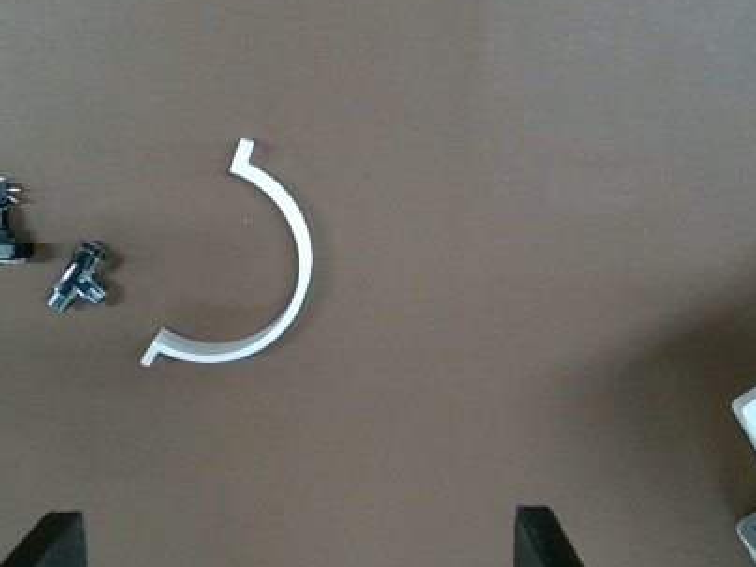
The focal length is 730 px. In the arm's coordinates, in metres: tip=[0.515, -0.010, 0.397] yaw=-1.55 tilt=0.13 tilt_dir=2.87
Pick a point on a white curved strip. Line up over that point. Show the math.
White curved strip: pixel (171, 345)
Spot straight below the gripper: (356, 219)
Error right in the image ≈ -0.150 m
Error up in the image ≈ -0.098 m
Image right, in the arm's axes = (cos(yaw), sin(yaw)) = (cos(-1.55), sin(-1.55)) = (0.021, -1.000)
Image up, in the arm's axes = (-sin(yaw), cos(yaw)) = (1.000, 0.021)
Move = error right × image right + error up × image up = -0.150 × (0.021, -1.000) + (-0.098) × (1.000, 0.021) = (-0.101, 0.148) m
New position = tip + move = (0.515, -0.010) + (-0.101, 0.148) = (0.414, 0.138) m
Distance to move = √((-0.101)² + 0.148²) = 0.179 m
Already lined up (within 0.02 m)? 0.179 ≥ 0.02, so no
